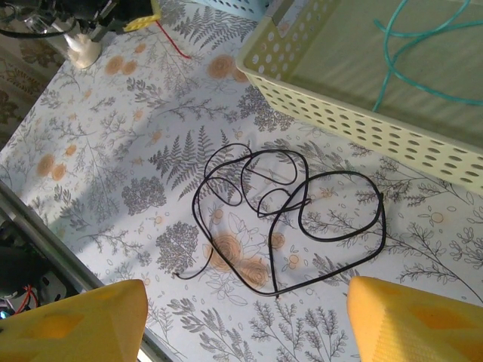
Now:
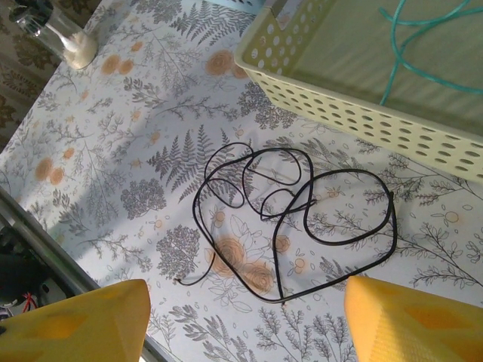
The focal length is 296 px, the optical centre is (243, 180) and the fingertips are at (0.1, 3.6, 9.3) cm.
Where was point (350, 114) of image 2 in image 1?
[344, 119]
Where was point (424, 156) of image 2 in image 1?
[412, 160]
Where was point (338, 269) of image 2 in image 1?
[330, 265]
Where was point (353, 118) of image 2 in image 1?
[347, 123]
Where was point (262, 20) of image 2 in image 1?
[263, 28]
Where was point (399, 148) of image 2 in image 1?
[389, 152]
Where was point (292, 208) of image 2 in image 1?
[288, 206]
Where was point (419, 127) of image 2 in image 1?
[407, 133]
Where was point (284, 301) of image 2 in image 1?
[278, 294]
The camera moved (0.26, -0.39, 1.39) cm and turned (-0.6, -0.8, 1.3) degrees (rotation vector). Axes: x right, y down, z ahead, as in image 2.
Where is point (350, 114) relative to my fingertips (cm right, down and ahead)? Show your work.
Match in image 1: (344, 119)
Lens distortion: small
Corrected for the turn = (344, 119) rotated by (0.6, 0.8, -1.3) degrees = (347, 113)
Parallax in x = 347 - 350 = -3 px, too small to triangulate
Depth ~ 24.3 cm
Right of the camera = (x - centre x) * depth / focal length = (350 - 243) * 24.3 / 296 = 8.8 cm
Down from the camera = (y - centre y) * depth / focal length = (114 - 180) * 24.3 / 296 = -5.4 cm
From the fingertips = (right, down, depth) - fingertips = (8.8, -5.4, 24.3) - (0.1, 3.6, 9.3) = (8.7, -9.0, 15.0) cm
Between the fingers? no
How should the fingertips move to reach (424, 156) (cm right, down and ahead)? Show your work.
Match in image 1: (412, 160)
Lens distortion: small
Corrected for the turn = (412, 160) rotated by (0.6, 0.8, -1.3) degrees = (417, 153)
Parallax in x = 417 - 424 = -7 px, too small to triangulate
Depth ~ 24.0 cm
Right of the camera ~ 14.9 cm
Down from the camera ~ -2.0 cm
From the fingertips = (right, down, depth) - fingertips = (14.9, -2.0, 24.0) - (0.1, 3.6, 9.3) = (14.8, -5.6, 14.7) cm
Between the fingers? no
